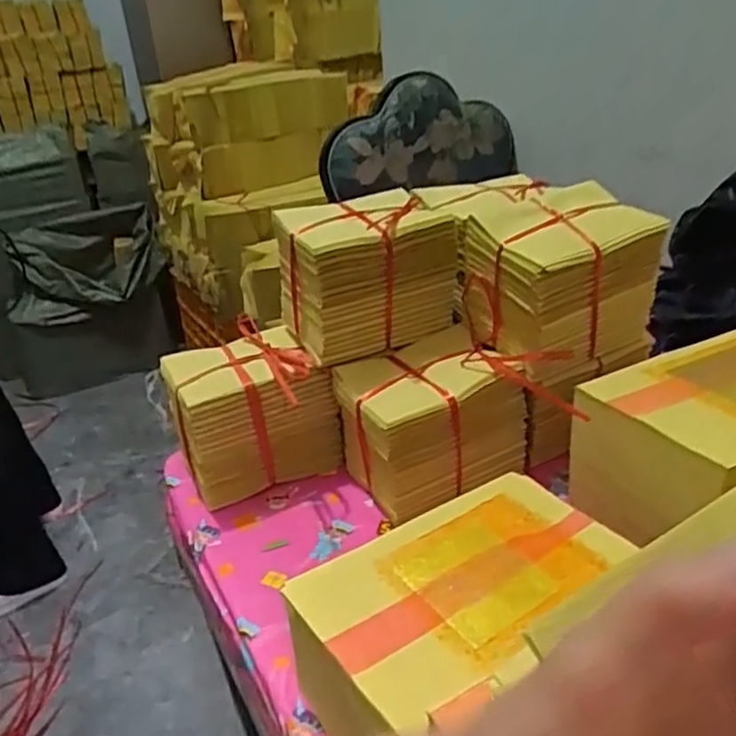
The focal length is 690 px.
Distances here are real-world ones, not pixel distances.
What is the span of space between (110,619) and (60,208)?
1.371 m

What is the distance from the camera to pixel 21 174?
206.9cm

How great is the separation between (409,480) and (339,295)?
0.197 metres

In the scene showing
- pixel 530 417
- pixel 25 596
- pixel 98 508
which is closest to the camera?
pixel 530 417

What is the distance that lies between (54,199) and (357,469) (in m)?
1.871

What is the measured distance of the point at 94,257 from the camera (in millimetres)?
2473

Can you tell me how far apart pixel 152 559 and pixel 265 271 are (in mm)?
788

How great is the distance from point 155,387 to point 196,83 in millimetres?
1071

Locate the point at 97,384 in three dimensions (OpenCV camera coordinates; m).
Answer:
(-0.979, 0.060, 2.487)

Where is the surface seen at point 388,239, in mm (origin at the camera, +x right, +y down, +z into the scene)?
(21, -126, 672)

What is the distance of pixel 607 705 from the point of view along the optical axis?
0.163m

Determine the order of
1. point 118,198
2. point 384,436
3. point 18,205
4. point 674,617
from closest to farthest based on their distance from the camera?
point 674,617
point 384,436
point 18,205
point 118,198

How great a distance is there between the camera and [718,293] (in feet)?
3.209

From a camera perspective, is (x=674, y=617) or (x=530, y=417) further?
(x=530, y=417)

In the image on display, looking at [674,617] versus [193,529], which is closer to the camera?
[674,617]

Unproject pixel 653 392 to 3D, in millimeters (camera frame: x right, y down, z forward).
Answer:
(253, 22, 609)

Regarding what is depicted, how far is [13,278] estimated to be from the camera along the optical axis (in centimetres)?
222.9

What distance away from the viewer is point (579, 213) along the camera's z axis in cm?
67.1

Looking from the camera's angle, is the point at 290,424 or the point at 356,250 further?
the point at 290,424

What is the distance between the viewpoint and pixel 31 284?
88.45 inches

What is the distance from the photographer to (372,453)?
0.670 metres

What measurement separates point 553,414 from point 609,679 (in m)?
0.578

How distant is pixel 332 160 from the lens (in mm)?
1361
